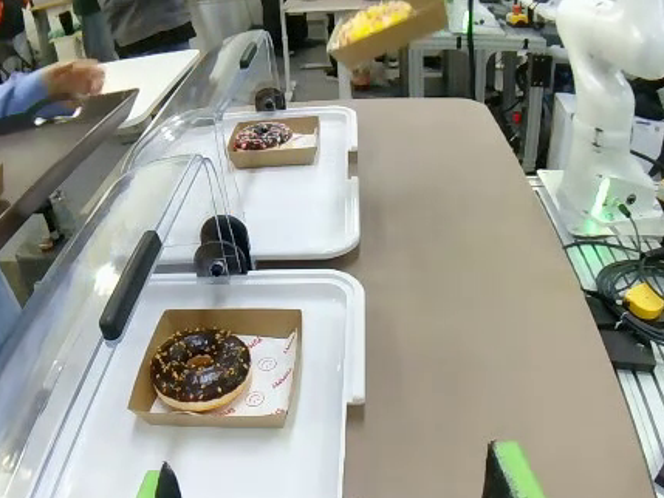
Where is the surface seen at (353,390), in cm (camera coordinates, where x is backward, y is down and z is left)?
(-46.4, 11.9, -1.9)

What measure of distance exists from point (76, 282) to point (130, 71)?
4.246 feet

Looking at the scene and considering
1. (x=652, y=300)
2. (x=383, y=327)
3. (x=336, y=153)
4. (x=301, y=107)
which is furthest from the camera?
(x=301, y=107)

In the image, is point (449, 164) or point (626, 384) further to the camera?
point (449, 164)

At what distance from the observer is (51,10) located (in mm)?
3854

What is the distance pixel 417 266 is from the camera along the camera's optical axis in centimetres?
64.6

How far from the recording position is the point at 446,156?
34.24 inches

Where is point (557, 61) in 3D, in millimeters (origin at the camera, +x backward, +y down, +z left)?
(-2304, -854, -1019)

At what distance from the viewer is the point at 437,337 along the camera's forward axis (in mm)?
549

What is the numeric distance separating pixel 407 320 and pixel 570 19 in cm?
65.1

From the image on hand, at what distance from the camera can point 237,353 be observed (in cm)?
49.8

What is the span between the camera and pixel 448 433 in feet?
1.493

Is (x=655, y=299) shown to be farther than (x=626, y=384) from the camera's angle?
Yes

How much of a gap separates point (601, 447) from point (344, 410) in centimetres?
23.0

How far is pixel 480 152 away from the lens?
0.887m

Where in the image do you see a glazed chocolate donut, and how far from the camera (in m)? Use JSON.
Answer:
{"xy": [200, 367], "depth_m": 0.484}

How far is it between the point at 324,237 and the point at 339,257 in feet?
0.123

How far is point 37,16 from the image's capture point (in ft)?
13.057
